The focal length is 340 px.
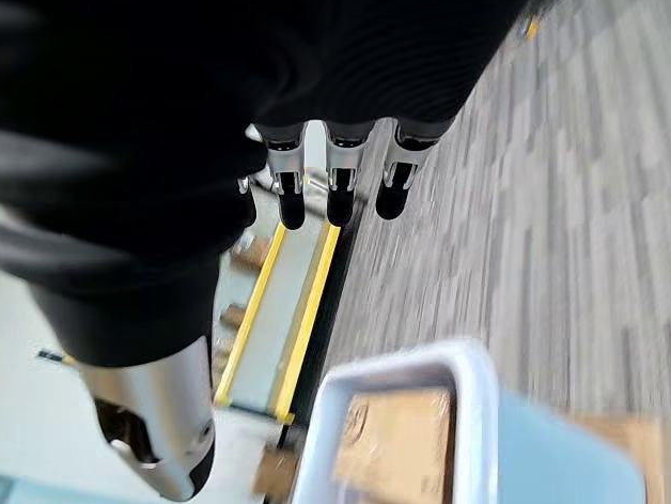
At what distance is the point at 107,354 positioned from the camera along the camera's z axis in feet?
0.196

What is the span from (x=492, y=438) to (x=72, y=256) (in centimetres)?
26.7

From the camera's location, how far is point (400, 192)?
6.44 inches

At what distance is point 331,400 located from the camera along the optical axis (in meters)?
0.480

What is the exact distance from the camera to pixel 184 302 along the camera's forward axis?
62mm

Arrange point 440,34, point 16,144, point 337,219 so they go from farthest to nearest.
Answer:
point 337,219
point 440,34
point 16,144

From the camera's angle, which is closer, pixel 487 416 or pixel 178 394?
pixel 178 394

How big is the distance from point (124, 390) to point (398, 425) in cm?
34.9

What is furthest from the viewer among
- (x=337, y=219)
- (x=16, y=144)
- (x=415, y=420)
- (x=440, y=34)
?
(x=415, y=420)

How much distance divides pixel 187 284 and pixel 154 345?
1.4cm

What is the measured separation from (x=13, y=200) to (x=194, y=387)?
0.051 m

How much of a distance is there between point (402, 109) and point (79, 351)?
0.084 m

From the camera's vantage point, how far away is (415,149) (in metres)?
0.130

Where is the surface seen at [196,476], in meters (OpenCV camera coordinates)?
(-0.039, 0.063, 0.091)

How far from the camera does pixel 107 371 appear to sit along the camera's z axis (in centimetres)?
6.2

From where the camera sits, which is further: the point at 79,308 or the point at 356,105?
the point at 356,105

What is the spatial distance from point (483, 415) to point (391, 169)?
0.627ft

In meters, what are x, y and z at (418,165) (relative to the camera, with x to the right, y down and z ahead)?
(0.035, -0.036, 0.146)

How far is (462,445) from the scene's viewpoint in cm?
23.8

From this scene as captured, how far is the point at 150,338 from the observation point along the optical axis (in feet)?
0.200

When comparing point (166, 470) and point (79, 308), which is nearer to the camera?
point (79, 308)

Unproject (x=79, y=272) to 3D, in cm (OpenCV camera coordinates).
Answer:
(-3.9, 0.3, 4.9)

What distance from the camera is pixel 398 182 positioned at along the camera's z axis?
157 mm
